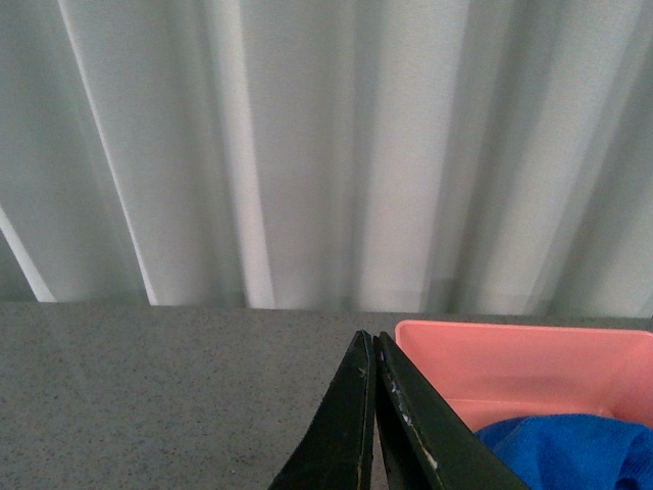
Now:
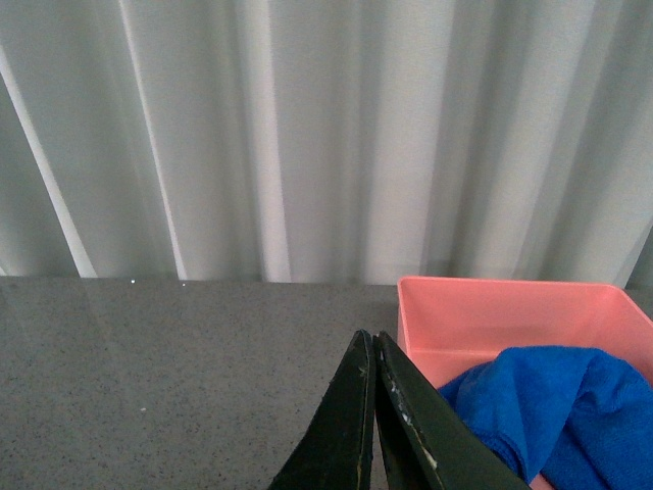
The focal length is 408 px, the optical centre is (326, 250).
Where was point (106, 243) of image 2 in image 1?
[64, 264]
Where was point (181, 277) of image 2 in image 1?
[151, 301]
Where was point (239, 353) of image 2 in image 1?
[210, 403]
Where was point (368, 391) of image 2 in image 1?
on the gripper
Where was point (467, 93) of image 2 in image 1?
[480, 97]
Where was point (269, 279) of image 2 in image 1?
[251, 305]
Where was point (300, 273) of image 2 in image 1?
[285, 298]
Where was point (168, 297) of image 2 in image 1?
[134, 327]
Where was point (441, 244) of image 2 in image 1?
[445, 266]
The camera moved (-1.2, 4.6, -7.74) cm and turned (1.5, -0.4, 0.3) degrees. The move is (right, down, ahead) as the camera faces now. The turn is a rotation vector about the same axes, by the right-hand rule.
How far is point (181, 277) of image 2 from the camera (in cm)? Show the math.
In image 1: (151, 301)
Lens distortion: small
With the camera's turn undone = (151, 301) rotated by (-1.5, 0.4, -0.3) degrees = (154, 313)
Parallax in y = 313 − 277 = 36 px
Pixels from centre = 313 − 250 = 63 px
Depth = (focal length × move down − pixels from centre × move ahead) / parallax = (408 × 4.6 − 63 × (-7.74)) / 36 = (1876.8 − (-487.62)) / 36 = 2364.42 / 36 = 65.7 cm
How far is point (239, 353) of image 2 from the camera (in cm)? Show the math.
In image 1: (210, 403)
Lens distortion: small
With the camera's turn undone = (210, 403) rotated by (-1.5, 0.4, -0.3) degrees = (213, 416)
Parallax in y = 416 − 353 = 63 px
Pixels from centre = 416 − 250 = 166 px
Depth = (focal length × move down − pixels from centre × move ahead) / parallax = (408 × 4.6 − 166 × (-7.74)) / 63 = (1876.8 − (-1284.84)) / 63 = 3161.64 / 63 = 50.2 cm
